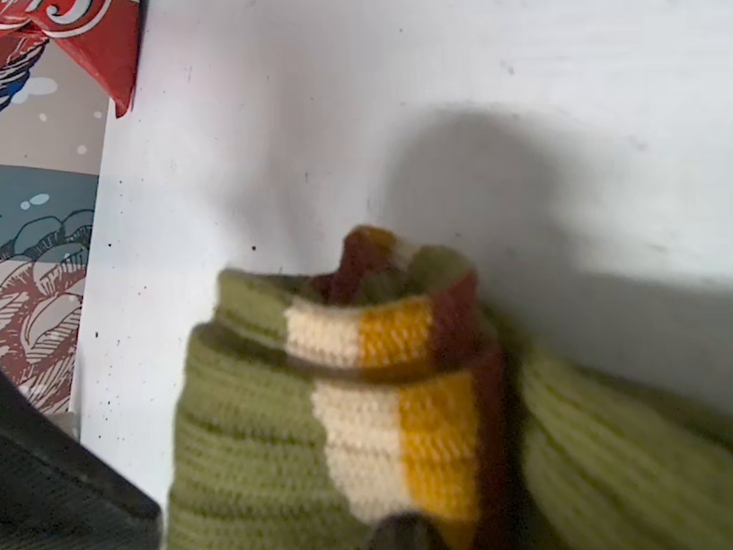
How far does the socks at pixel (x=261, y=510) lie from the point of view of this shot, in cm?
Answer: It's about 9 centimeters away.
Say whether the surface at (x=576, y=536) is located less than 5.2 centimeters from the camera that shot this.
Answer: No.
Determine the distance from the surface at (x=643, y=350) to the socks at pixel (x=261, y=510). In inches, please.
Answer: That's roughly 2 inches.
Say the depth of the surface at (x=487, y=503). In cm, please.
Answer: Looks like 9 centimeters.
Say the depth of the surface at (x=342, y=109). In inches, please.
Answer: 6 inches.
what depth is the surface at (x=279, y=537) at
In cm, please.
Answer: Its depth is about 9 centimeters.
